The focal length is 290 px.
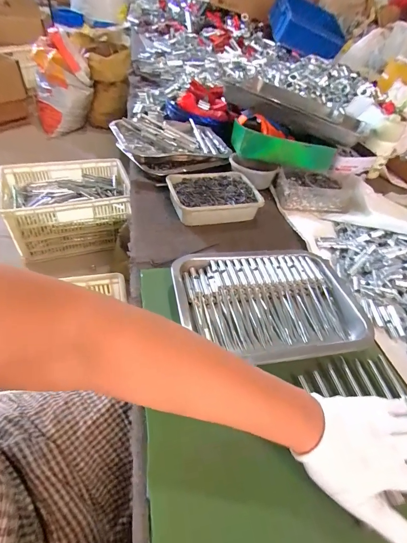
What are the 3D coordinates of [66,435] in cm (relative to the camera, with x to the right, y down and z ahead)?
(-18.6, 22.2, 39.8)

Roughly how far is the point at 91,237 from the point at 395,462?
3.746 ft

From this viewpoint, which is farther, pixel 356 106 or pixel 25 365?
pixel 356 106

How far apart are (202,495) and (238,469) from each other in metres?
0.040

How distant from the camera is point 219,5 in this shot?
1.607m

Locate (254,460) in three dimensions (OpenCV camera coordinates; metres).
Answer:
(0.050, 0.185, 0.288)

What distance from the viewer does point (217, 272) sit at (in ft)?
1.432

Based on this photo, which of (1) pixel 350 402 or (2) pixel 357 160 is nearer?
(1) pixel 350 402

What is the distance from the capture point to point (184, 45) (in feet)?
4.497

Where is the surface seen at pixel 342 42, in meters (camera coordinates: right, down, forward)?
(0.754, -1.244, 1.595)

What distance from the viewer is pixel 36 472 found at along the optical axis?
370mm

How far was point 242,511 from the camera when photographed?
269mm

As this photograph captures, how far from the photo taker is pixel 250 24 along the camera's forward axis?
167.6 cm

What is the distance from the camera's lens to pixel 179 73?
1.237m

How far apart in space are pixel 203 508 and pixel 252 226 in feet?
1.508

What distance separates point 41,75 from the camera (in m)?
1.725

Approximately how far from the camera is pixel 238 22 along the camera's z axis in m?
1.598

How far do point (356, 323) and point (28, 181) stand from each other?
125.9 centimetres

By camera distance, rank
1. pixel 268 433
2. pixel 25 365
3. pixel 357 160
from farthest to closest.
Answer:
pixel 357 160 → pixel 268 433 → pixel 25 365

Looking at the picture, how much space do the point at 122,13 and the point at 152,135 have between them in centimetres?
166.3

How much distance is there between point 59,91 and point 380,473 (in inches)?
81.17

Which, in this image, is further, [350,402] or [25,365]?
[350,402]

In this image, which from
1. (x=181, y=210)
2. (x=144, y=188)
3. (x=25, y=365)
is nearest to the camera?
(x=25, y=365)
